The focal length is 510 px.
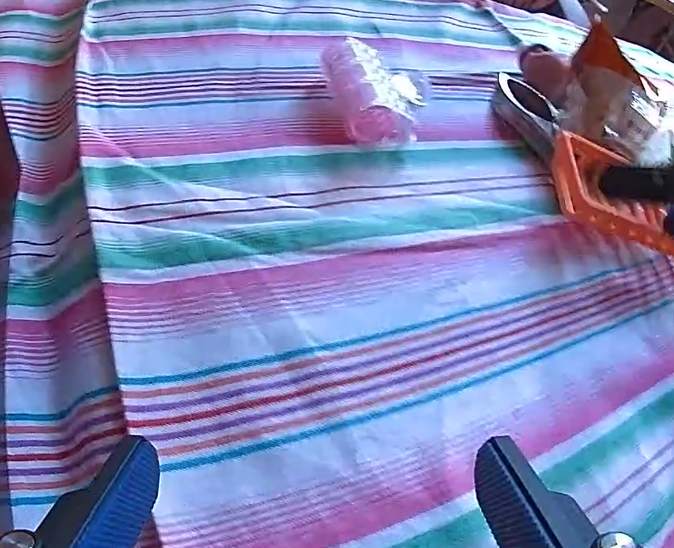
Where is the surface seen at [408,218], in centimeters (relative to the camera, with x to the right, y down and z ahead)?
(3.5, -2.7, 24.4)

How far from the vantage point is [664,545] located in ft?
0.581

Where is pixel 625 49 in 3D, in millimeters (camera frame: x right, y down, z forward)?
(373, -293, 529)

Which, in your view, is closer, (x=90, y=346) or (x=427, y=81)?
(x=90, y=346)

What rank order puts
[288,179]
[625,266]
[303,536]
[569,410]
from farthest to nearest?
[625,266], [288,179], [569,410], [303,536]

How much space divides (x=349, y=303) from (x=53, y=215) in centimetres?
13.7

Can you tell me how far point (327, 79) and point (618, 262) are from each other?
205 mm

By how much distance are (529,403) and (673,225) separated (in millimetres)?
152

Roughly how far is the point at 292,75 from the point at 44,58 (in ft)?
0.517

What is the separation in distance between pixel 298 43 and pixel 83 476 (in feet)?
0.926

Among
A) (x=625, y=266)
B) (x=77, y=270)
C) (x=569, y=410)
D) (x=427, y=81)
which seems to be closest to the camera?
(x=77, y=270)

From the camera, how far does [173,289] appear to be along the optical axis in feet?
0.610

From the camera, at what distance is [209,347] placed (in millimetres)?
177

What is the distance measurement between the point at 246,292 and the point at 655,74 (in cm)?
61.2

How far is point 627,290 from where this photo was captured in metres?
0.265

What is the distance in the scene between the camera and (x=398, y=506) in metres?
0.163

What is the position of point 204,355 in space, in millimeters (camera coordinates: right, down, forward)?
(-47, 29, 175)

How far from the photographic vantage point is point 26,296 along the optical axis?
17.4 cm

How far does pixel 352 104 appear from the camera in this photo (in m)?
0.249

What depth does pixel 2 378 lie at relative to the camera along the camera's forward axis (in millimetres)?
148

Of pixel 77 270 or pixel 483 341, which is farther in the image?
pixel 483 341

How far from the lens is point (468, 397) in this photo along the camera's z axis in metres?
0.196

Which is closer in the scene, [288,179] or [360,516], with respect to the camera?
[360,516]
